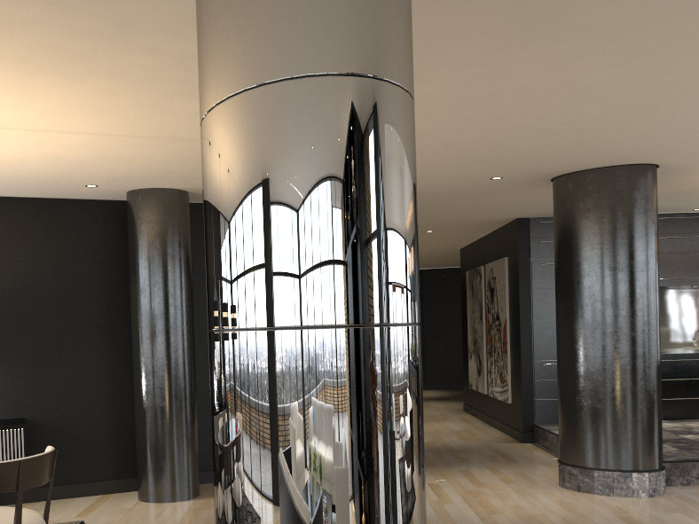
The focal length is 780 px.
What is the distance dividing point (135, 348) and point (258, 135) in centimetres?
522

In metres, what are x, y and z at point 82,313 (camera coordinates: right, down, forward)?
(-2.45, 0.47, 7.09)

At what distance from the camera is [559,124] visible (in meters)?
5.20

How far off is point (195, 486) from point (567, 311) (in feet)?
11.8

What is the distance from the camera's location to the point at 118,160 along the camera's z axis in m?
5.68

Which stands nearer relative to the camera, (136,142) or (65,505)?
(136,142)

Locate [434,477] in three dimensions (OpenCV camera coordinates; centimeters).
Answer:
(82, 208, 743)

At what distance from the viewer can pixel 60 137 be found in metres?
5.00

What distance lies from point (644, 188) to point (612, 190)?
0.81 feet

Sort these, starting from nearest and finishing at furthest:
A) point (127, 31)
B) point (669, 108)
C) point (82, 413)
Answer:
point (127, 31)
point (669, 108)
point (82, 413)

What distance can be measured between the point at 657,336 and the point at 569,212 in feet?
4.17

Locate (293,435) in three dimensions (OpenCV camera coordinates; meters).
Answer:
(-0.14, 0.42, 1.85)

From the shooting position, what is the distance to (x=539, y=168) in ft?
21.8

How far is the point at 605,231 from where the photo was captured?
6.64 m

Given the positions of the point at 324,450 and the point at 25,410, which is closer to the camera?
the point at 324,450

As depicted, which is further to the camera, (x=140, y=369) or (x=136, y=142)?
(x=140, y=369)

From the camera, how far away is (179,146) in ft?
17.6

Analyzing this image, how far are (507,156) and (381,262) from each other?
442 centimetres

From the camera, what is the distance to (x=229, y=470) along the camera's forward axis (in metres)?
2.02

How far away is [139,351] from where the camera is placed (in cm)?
673

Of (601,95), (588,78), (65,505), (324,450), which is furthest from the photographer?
(65,505)

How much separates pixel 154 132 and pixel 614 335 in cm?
401

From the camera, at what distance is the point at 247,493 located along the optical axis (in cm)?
194
